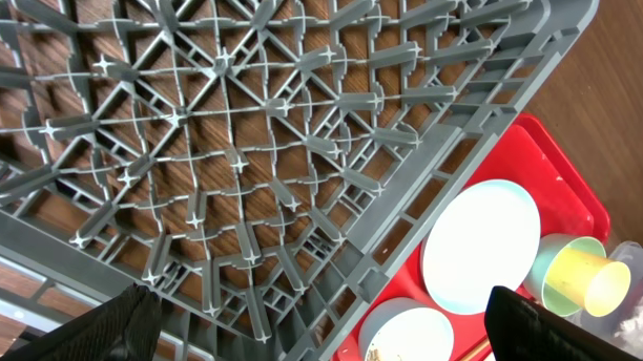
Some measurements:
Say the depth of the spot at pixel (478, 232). 446 mm
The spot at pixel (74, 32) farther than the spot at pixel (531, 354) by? 194 mm
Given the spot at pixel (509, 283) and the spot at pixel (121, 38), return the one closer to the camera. the spot at pixel (121, 38)
